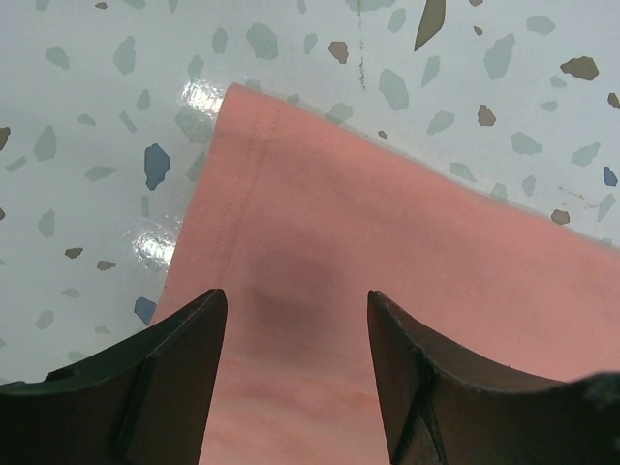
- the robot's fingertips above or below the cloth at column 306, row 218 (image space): below
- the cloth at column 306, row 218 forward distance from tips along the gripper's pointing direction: 5.1 cm
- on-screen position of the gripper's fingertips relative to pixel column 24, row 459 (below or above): above
